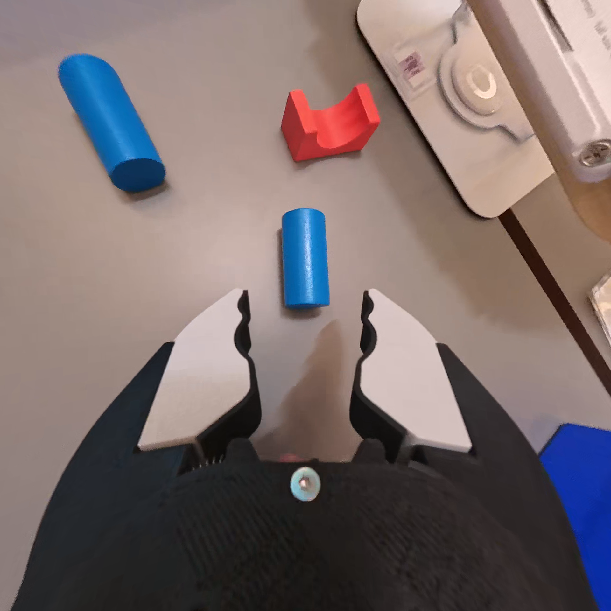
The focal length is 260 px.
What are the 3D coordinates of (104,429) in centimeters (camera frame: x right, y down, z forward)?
(-5.0, 3.0, 6.3)

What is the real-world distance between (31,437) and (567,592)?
209 millimetres

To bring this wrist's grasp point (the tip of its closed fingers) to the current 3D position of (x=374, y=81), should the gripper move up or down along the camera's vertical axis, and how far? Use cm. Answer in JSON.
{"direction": "up", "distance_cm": 18.7}

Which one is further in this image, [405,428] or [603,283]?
[603,283]

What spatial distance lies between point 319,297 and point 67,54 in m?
0.217

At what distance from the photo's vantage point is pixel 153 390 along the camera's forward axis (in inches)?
2.87

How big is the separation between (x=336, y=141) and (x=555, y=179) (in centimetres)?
25.8

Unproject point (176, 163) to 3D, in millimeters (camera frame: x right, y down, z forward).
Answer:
(-86, -94, 170)

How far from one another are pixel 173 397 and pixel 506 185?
32.2cm

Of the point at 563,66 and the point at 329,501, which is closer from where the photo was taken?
the point at 329,501

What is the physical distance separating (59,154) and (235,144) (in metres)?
0.104

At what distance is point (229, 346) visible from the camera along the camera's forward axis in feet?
0.290

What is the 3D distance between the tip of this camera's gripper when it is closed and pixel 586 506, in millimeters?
241

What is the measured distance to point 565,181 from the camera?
14.5 centimetres

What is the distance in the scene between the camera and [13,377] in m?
0.135

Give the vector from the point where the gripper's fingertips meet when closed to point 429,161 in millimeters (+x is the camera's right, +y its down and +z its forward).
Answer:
(110, -121, 84)

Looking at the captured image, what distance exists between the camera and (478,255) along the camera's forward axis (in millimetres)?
233

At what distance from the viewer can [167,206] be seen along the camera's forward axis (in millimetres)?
166

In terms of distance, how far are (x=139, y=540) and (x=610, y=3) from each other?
240mm

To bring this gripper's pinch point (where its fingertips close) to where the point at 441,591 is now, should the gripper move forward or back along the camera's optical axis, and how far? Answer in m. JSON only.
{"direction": "back", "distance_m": 0.107}

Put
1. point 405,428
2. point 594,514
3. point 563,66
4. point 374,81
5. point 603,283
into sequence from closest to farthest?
1. point 405,428
2. point 563,66
3. point 594,514
4. point 374,81
5. point 603,283

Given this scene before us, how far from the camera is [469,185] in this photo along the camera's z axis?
234 millimetres

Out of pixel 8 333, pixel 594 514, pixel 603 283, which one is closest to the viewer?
pixel 8 333

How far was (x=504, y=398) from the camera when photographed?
223 mm

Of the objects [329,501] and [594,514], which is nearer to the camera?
[329,501]

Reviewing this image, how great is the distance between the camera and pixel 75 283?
147mm

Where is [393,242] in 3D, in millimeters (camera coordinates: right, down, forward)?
(72, -51, 210)
